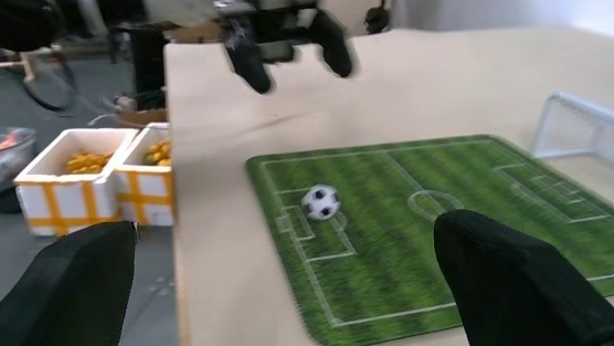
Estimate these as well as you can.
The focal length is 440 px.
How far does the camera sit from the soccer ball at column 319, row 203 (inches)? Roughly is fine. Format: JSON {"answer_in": 11}
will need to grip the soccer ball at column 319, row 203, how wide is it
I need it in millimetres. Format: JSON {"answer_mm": 24}
